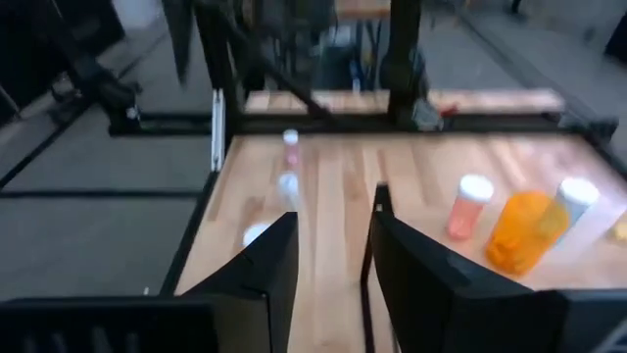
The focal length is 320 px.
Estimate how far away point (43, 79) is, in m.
2.644
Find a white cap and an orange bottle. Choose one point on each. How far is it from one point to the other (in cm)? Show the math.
White cap: at (475, 185), depth ≈ 26.7 cm
Orange bottle: at (532, 224), depth ≈ 23.7 cm
Difference in the image plane ≈ 3.9 cm
Depth difference = 26.7 − 23.7 = 3.0 cm
Straight-line distance = √(difference in the image plane² + depth difference²) = √(3.9² + 3.0²) = 4.9 cm
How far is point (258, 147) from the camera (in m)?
0.666
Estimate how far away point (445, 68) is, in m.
2.865
